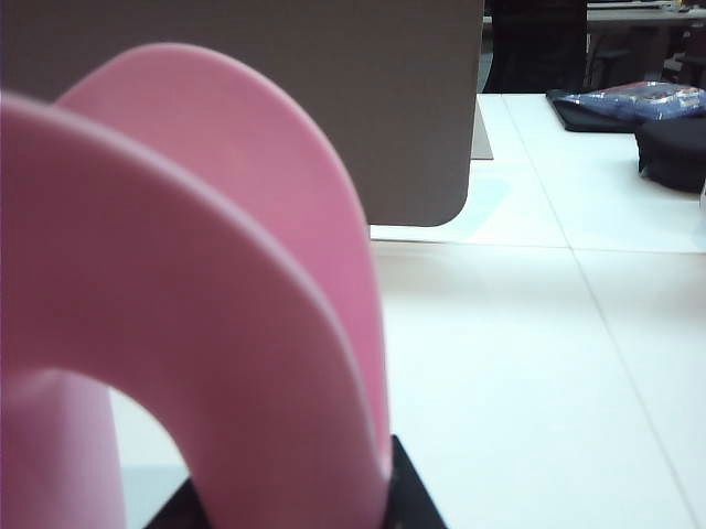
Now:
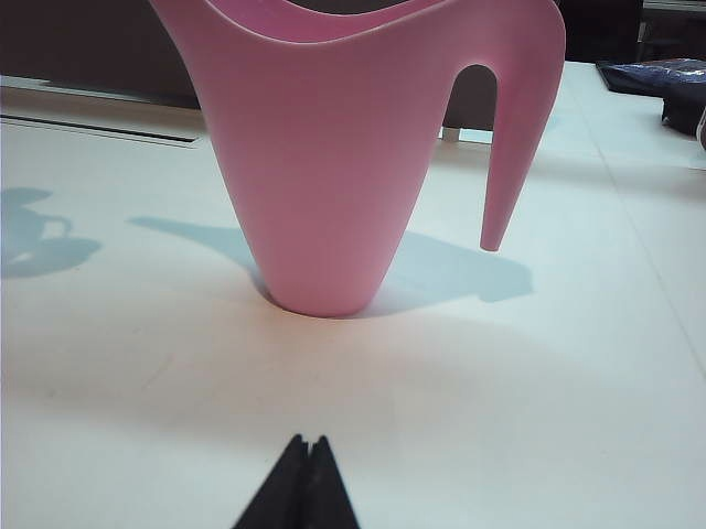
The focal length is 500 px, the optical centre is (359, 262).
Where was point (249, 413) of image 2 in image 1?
out of view
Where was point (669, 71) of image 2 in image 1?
[634, 100]
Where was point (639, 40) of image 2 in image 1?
[586, 51]
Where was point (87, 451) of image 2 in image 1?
out of view
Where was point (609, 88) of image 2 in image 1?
[566, 127]
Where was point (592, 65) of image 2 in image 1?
[542, 96]
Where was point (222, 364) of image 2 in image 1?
out of view
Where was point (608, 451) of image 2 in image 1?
out of view
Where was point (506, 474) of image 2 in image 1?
out of view
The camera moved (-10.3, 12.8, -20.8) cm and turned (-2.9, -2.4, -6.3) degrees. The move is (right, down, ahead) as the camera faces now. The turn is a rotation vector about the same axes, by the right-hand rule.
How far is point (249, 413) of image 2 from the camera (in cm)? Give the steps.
Same point in image 1: out of view, so can't triangulate
Depth by eye ≈ 28.3 cm
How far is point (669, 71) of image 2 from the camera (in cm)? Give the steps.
Same point in image 1: (634, 100)
Lens distortion: small
Without the rotation = (634, 100) rotated by (2.9, 2.4, 6.3) degrees = (685, 101)
Shift in y = 101 - 71 = 30 px
Pixels from centre = 101 - 262 = -161 px
Depth = (focal length · move down - pixels from centre · move ahead) / shift = (500 · 12.8 - (-161) · (-20.8)) / 30 = (6400 - 3348.8) / 30 = 3051.2 / 30 = 101.7 cm
